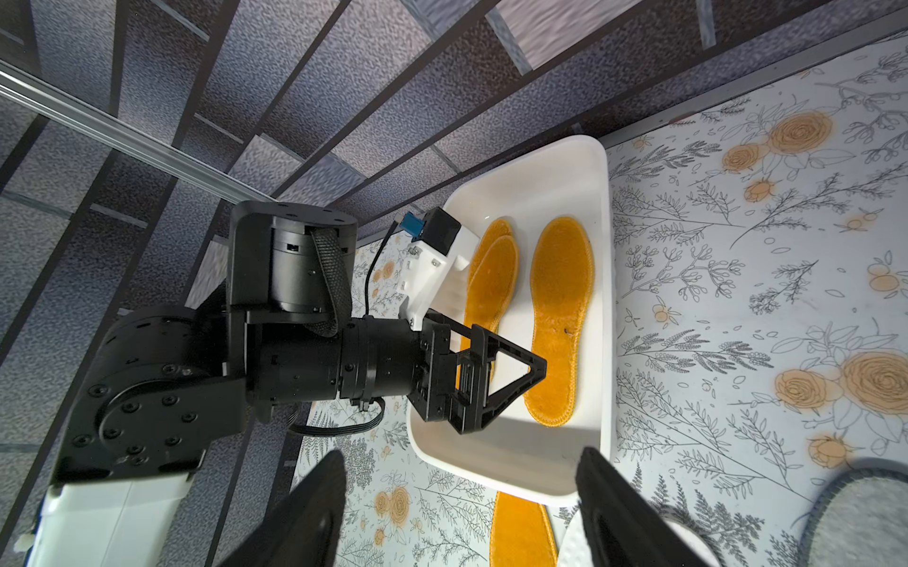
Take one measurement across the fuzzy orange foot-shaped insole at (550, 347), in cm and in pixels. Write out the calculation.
True span ≈ 23.0 cm
Edges: (539, 422), (570, 218)
Apparent span = √((570 − 539)² + (422 − 218)²) = 206 px
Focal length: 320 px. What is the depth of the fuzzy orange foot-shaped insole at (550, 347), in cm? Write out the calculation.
Distance from the camera = focal length × true span ÷ apparent span = 320 × 23.0 ÷ 206 = 35.7 cm
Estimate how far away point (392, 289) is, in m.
0.639
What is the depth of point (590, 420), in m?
0.320
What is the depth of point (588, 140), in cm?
34.7
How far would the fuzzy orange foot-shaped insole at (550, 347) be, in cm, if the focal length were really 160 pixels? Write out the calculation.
Distance from the camera = focal length × true span ÷ apparent span = 160 × 23.0 ÷ 206 = 17.9 cm
